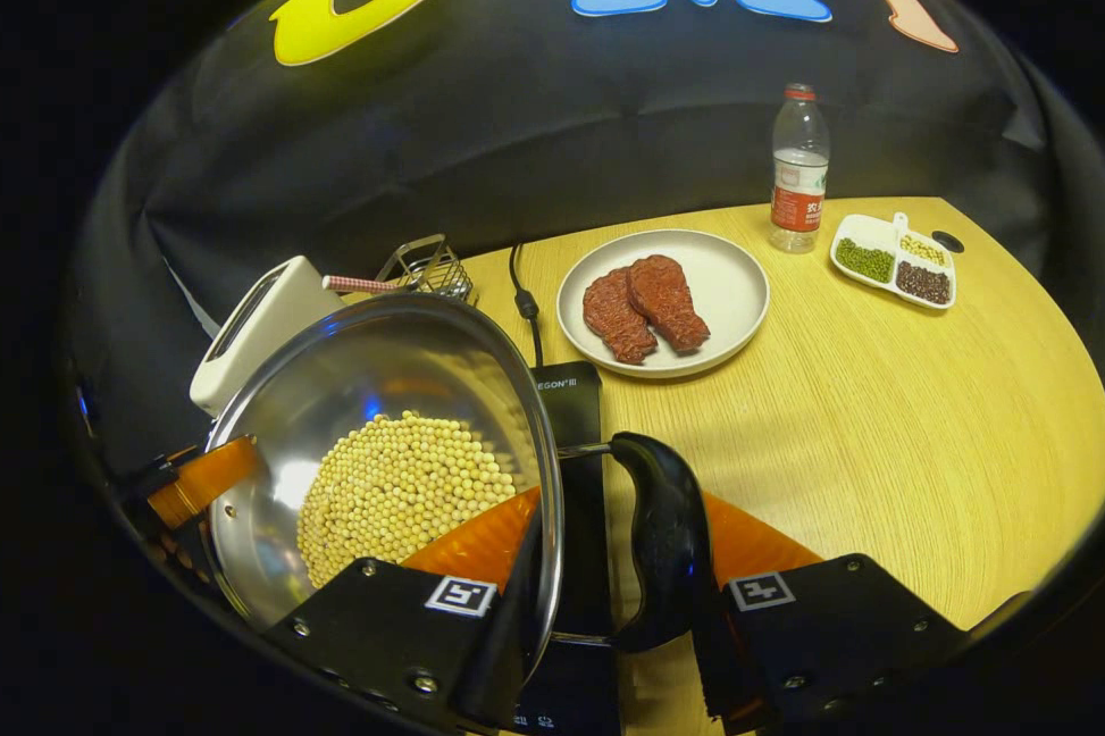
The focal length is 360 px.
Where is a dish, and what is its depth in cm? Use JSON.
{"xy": [720, 267], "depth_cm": 38.0}
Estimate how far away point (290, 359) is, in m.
0.182
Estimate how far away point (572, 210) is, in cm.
47.9
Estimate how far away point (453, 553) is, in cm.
7.9
